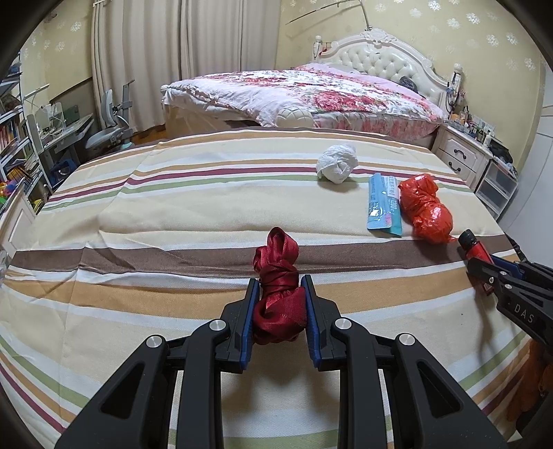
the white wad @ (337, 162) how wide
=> 0.037 metres
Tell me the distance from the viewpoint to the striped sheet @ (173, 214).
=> 0.183 metres
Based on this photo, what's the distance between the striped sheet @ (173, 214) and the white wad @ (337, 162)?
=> 0.174 metres
